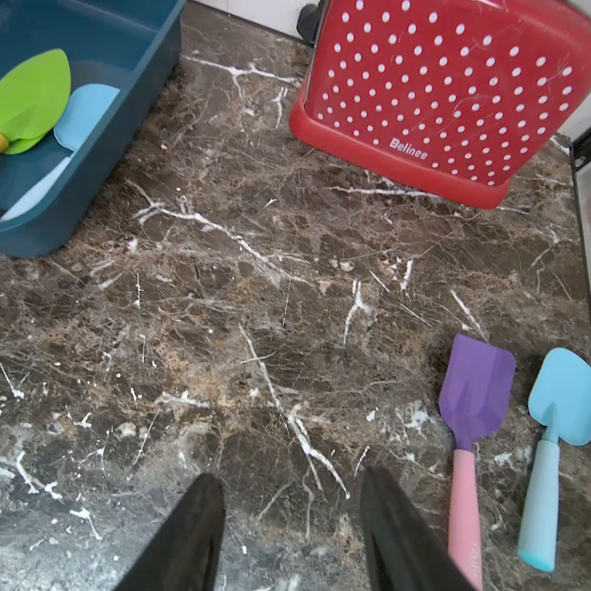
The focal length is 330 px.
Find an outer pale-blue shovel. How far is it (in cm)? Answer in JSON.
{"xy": [568, 388], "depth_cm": 34.2}
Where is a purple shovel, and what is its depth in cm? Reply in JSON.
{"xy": [478, 379], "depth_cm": 32.6}
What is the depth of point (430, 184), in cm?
39.9
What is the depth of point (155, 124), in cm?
39.3
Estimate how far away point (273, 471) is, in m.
0.29
